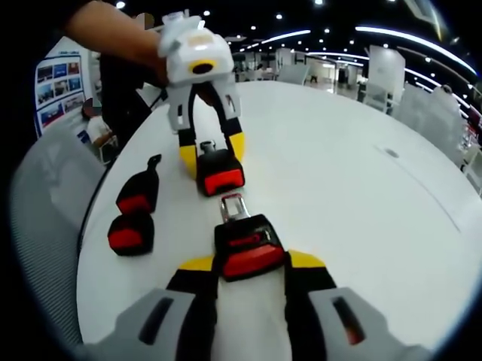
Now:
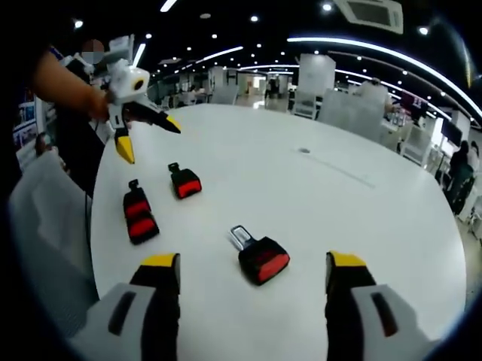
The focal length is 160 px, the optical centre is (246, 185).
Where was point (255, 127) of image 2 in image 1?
[329, 111]
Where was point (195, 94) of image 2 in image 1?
[262, 73]
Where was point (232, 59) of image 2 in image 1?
[299, 42]
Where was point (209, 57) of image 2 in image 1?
[276, 38]
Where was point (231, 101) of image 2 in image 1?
[300, 82]
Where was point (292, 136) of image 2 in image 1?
[373, 130]
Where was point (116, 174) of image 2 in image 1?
[146, 145]
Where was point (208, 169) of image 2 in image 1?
[262, 154]
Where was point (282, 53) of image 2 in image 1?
[351, 42]
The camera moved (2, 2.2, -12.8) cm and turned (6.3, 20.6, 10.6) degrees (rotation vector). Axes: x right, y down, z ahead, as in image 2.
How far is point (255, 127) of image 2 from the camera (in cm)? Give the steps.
Match in image 1: (329, 111)
Lens distortion: too large to triangulate
Estimated depth ≈ 70.0 cm
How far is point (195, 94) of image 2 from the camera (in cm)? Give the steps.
Match in image 1: (262, 73)
Lens distortion: too large to triangulate
Estimated depth ≈ 450.3 cm
